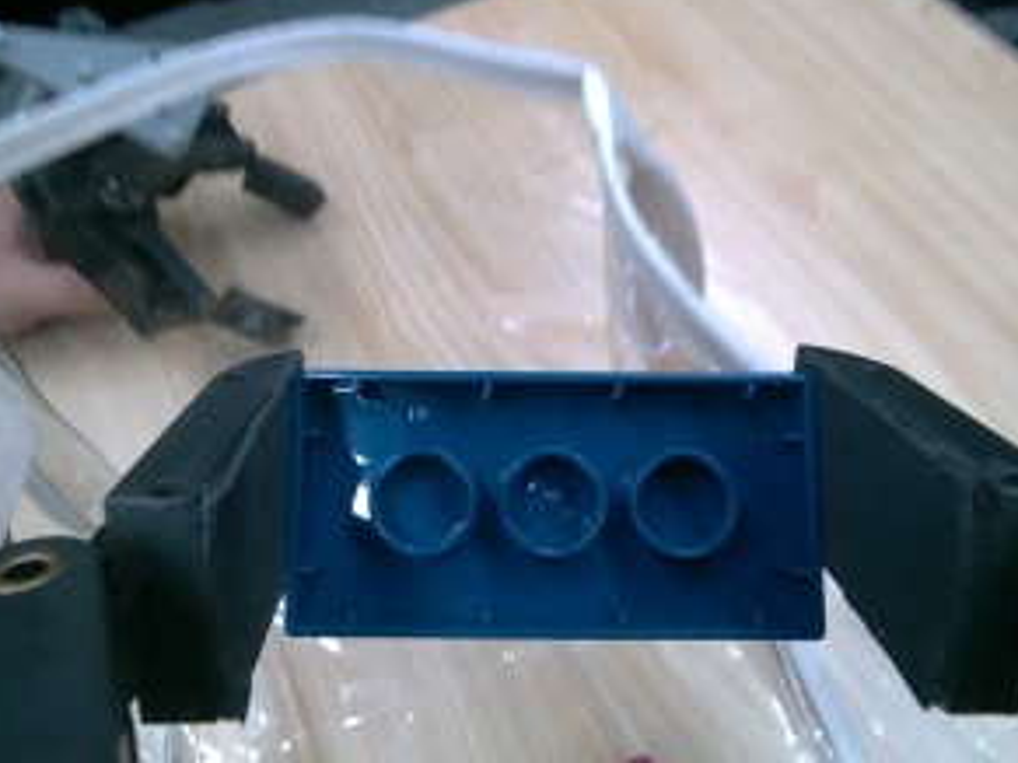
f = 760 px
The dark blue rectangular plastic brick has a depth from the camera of 9.0 cm.
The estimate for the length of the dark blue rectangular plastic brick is 6.1 cm.
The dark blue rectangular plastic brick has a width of 3.0 cm.
